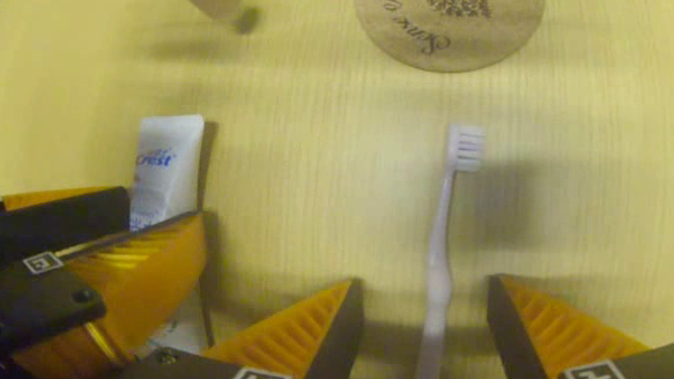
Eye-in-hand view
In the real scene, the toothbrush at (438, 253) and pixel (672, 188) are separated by 99 mm, point to point.
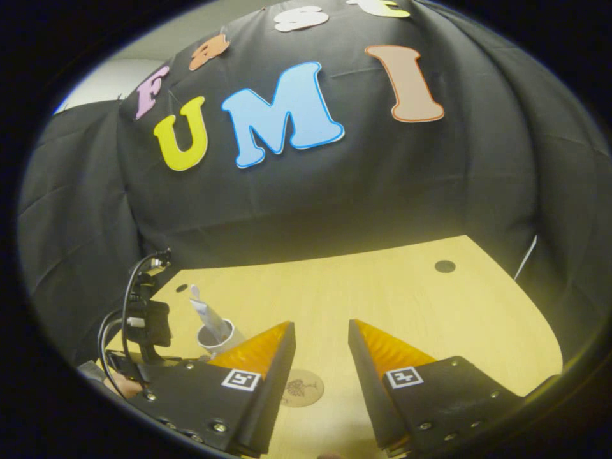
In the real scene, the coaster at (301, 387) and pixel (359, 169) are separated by 529 mm, point to point.
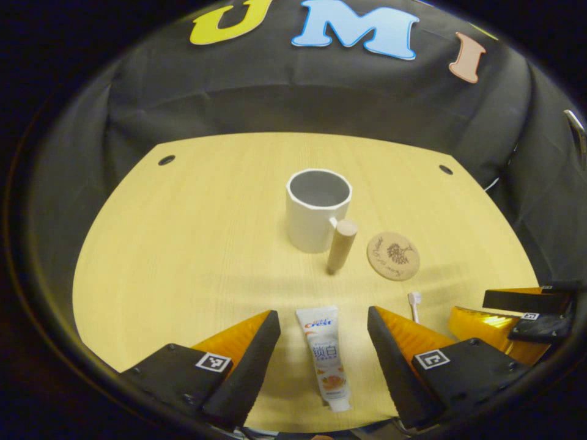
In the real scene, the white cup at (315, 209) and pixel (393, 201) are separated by 210 mm, point to point.
